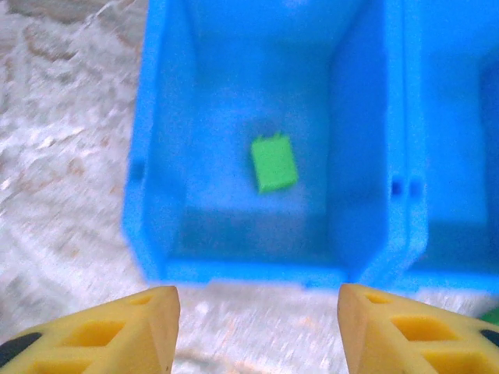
Lateral offset, tool tip to the green lego seen at 270,152? (in centimetres)
right 1.1 cm
